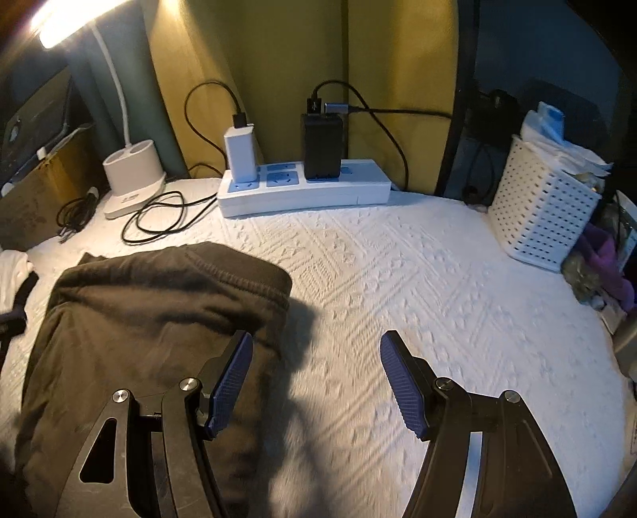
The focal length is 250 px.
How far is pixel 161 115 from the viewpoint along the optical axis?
0.23 meters

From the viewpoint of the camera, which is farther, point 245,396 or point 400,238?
point 400,238

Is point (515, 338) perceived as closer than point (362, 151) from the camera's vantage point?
Yes

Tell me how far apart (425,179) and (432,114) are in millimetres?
87

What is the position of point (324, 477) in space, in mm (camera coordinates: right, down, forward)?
(4, 111, 99)

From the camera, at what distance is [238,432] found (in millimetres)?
101

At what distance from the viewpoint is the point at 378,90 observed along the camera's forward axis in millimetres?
196

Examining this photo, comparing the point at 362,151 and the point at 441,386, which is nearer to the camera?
the point at 441,386

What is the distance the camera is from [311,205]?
9.78 inches

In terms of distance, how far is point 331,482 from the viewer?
0.10 meters

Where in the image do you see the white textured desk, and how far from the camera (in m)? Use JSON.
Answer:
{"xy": [418, 279], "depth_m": 0.189}

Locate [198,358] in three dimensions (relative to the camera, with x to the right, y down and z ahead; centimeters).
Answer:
(-6.8, 4.9, 12.4)

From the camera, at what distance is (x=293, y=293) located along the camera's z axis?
0.18 metres

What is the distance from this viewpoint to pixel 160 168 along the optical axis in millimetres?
292

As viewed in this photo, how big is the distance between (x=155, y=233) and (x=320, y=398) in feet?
0.78

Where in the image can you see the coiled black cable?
[155,219]

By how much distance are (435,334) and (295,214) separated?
0.567 feet

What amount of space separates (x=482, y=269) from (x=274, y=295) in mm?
190

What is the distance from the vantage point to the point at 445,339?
0.15 m
